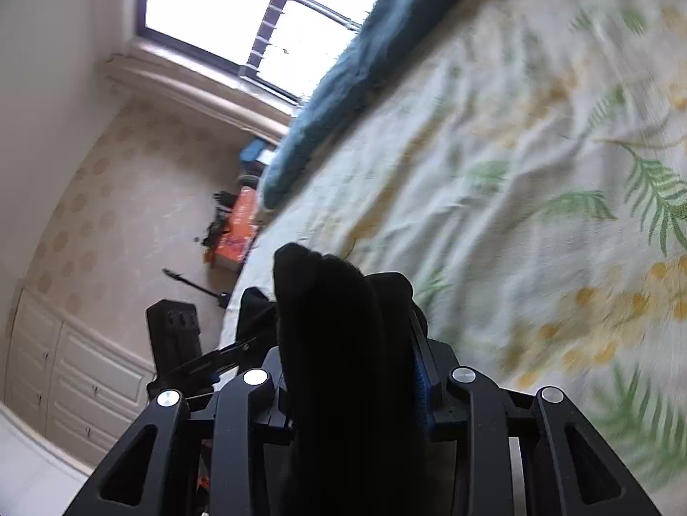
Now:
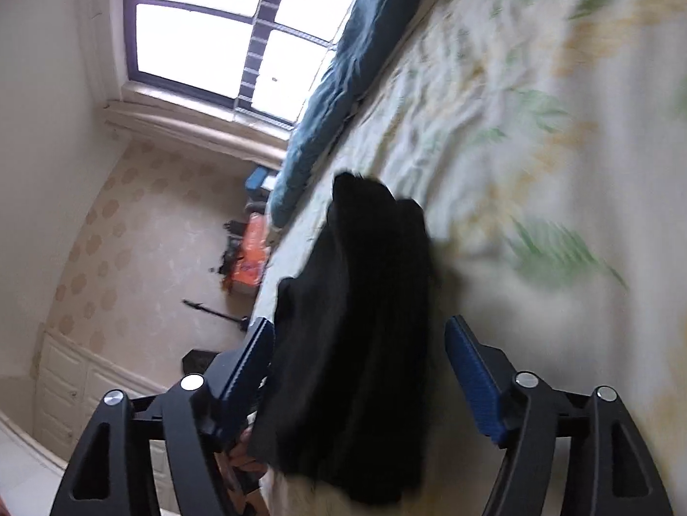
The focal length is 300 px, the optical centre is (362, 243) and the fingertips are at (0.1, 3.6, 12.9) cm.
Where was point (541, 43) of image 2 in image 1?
[663, 94]
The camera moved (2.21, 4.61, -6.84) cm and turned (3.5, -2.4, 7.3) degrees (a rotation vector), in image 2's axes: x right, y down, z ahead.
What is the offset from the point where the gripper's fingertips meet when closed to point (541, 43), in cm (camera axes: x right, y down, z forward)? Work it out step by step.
Match in image 1: (663, 94)
Lens distortion: too large to triangulate
Depth ~ 13.8 cm
Right of the camera ~ 11.8 cm
Down from the camera ~ -13.2 cm
Offset = (right, down, depth) - fingertips = (11.8, -13.2, 13.8) - (0.1, 3.6, 12.9) = (11.7, -16.8, 0.9) cm
Between the fingers? no
